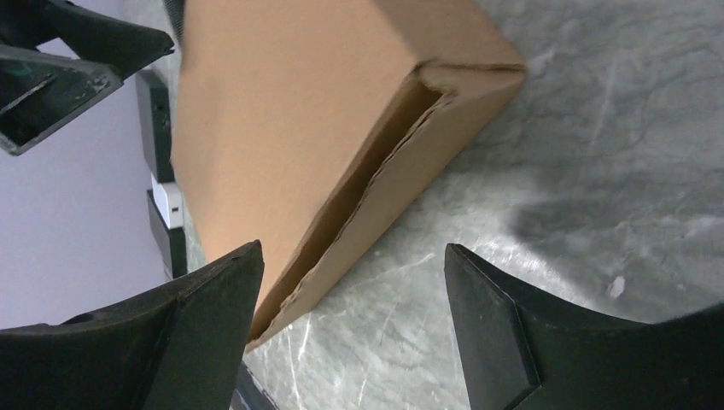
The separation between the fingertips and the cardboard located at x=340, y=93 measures sixty-one millimetres.
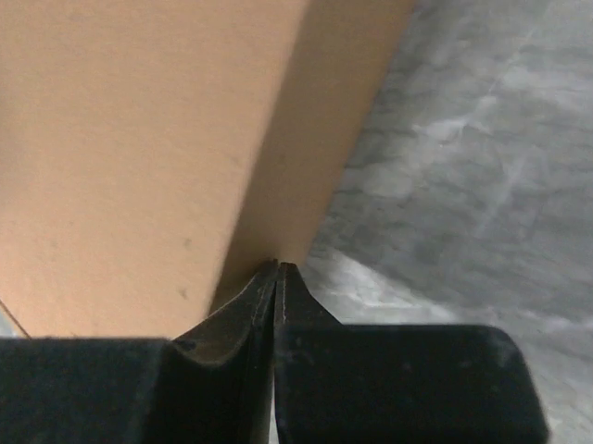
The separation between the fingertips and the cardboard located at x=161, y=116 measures sixty-seven millimetres.
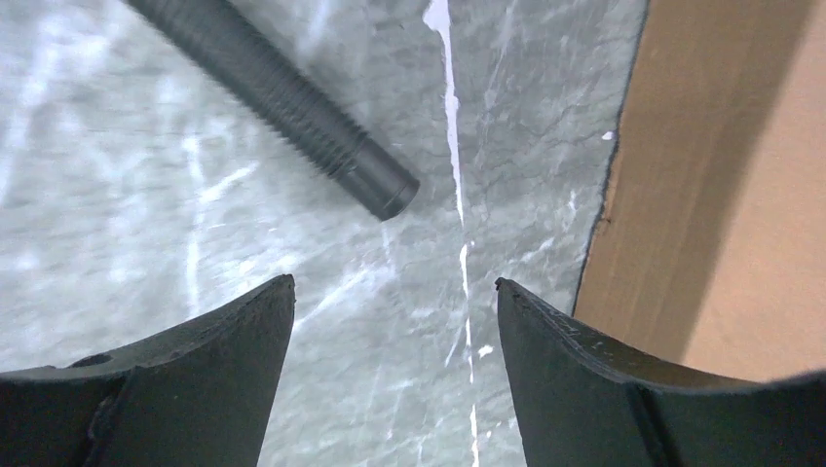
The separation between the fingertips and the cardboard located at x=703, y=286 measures one hundred eleven millimetres.
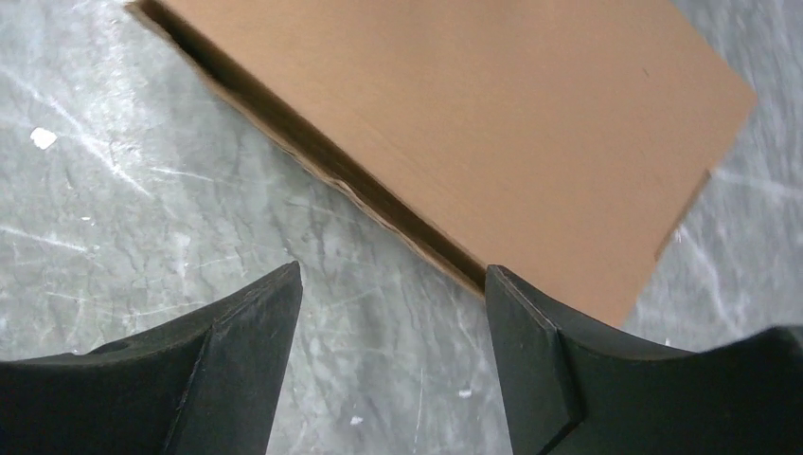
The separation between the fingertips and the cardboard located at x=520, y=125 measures one hundred millimetres.
